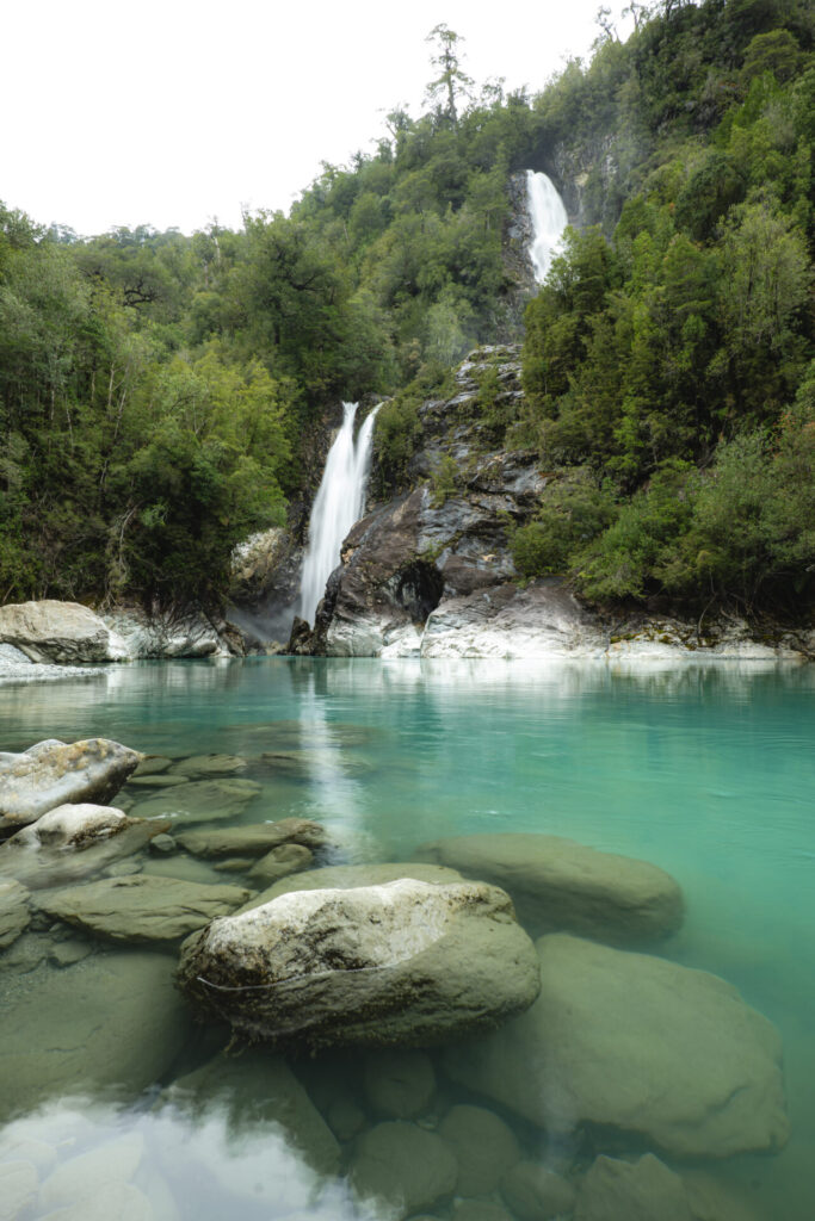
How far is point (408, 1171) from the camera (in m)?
1.060
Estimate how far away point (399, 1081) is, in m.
1.296
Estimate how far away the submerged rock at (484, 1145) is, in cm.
111.7
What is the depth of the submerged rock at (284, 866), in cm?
246.1
